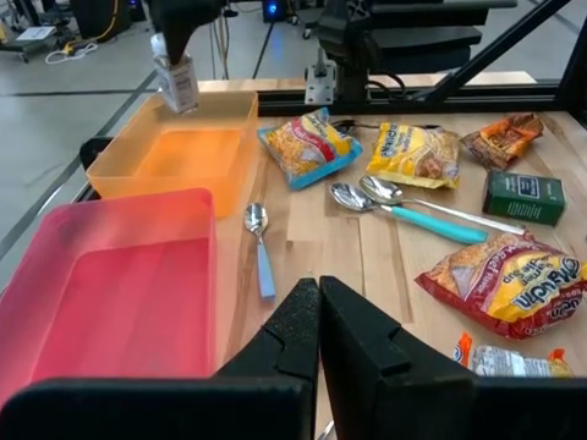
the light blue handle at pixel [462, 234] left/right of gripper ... right
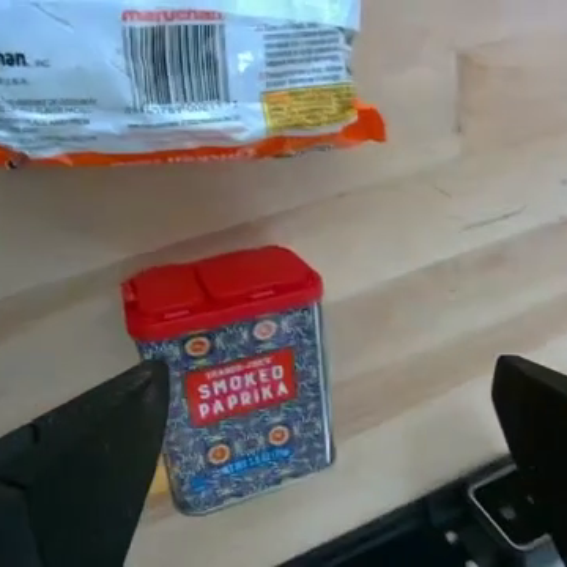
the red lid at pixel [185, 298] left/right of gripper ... left
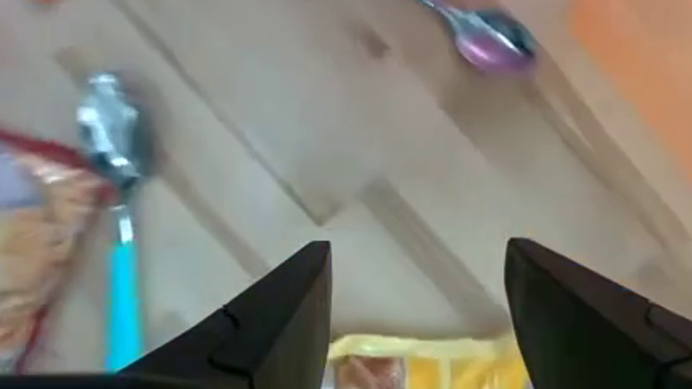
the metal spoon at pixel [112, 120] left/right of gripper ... left
